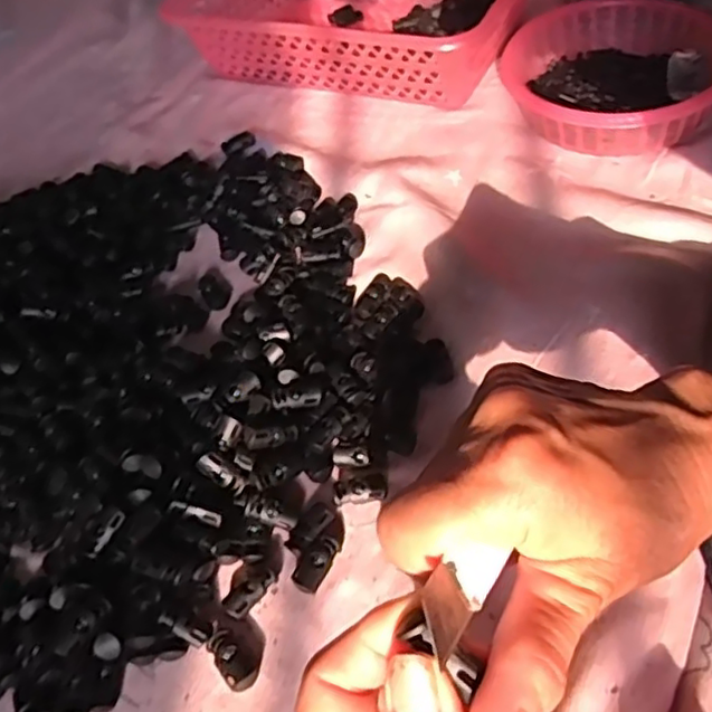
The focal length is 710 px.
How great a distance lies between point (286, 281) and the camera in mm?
475

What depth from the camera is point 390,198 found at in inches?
19.67

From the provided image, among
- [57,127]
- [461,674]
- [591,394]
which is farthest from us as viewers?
[57,127]

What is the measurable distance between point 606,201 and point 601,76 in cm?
14.2

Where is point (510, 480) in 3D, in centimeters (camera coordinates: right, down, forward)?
(4.4, 3.5, 20.1)

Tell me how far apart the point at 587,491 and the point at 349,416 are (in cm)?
20.0

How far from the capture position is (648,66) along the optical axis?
0.532 metres

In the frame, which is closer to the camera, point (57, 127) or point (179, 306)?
point (179, 306)

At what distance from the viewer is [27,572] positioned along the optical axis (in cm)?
38.3

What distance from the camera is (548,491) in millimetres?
199

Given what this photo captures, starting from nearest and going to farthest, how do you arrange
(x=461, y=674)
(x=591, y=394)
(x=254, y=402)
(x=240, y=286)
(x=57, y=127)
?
(x=461, y=674) → (x=591, y=394) → (x=254, y=402) → (x=240, y=286) → (x=57, y=127)

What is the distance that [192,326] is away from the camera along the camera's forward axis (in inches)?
18.54

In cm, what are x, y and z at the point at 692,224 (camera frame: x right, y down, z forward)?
(21.8, -8.6, 43.4)

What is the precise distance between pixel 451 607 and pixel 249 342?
25.1 cm

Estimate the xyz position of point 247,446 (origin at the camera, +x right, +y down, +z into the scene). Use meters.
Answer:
(-0.056, 0.047, 0.383)

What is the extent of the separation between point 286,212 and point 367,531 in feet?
0.808

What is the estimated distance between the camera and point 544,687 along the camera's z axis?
18.8 centimetres

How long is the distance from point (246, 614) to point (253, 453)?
79 millimetres

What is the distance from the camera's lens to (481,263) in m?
0.450

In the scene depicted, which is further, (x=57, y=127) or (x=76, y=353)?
(x=57, y=127)

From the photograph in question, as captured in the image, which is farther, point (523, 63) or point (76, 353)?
point (523, 63)

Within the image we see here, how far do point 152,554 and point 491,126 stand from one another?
1.268 ft

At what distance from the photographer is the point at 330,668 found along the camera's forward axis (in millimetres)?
208
